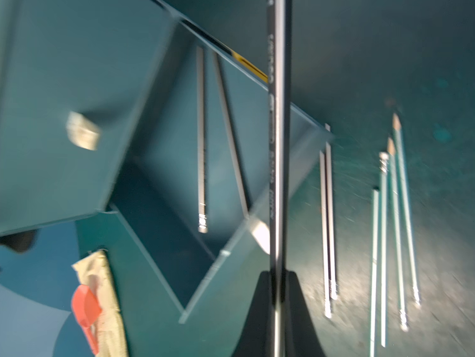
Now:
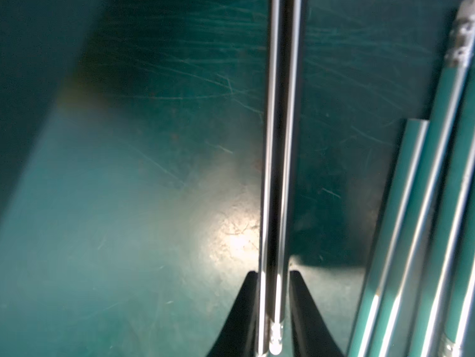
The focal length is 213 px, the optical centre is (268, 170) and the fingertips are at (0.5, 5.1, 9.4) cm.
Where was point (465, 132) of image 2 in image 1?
[392, 195]
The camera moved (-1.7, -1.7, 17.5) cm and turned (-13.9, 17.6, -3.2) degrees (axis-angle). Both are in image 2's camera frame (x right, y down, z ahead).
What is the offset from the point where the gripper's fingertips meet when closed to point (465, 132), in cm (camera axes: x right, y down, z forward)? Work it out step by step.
Match in image 1: (392, 195)
Lens distortion: small
Without the rotation = (392, 195) rotated by (13.9, -17.6, 3.2) degrees = (315, 147)
Shift in x = 315 - 465 = -150 px
Pixels from centre = 315 - 268 = 47 px
Depth = (focal length * move right - pixels from centre * move ahead) / shift = (213 * (-1.7) - 47 * 17.5) / (-150) = (-362.1 - 822.5) / (-150) = -1184.6 / (-150) = 7.9 cm
Right of the camera = (x - centre x) * depth / focal length = (465 - 268) * 7.9 / 213 = 7.3 cm
Down from the camera = (y - centre y) * depth / focal length = (132 - 170) * 7.9 / 213 = -1.4 cm
Offset = (right, down, depth) - fingertips = (7.3, -1.4, 7.9) - (0.5, 5.1, 9.4) = (6.8, -6.5, -1.5) cm
Between the fingers? no
